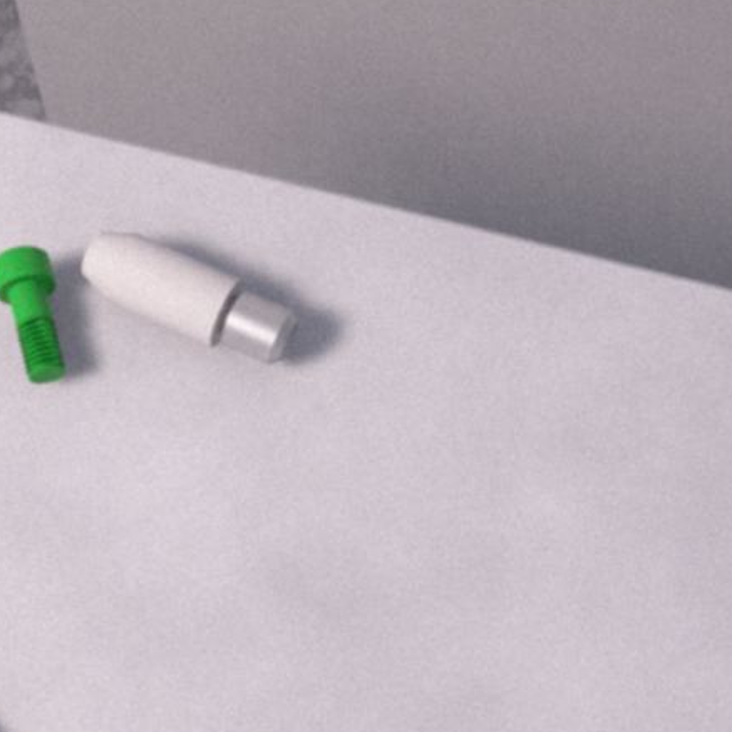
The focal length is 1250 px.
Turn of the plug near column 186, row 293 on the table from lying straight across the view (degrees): 24°
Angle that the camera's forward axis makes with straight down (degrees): 24°
